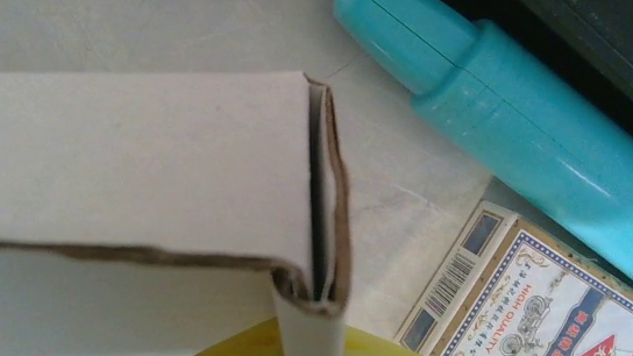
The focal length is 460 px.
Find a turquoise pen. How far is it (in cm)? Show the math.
Pixel: (517, 112)
Edge pixels: (492, 172), (564, 84)
Apparent span = √((564 - 492)² + (172 - 84)²) = 114 px
Real span ≈ 3.0 cm
Distance from the camera = focal length · real span / apparent span = 460 · 3.0 / 114 = 12.1 cm
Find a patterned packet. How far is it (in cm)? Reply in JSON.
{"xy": [552, 346], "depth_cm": 14.7}
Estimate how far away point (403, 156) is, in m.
0.147
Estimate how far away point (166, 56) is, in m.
0.129
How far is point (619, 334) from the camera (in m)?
0.151
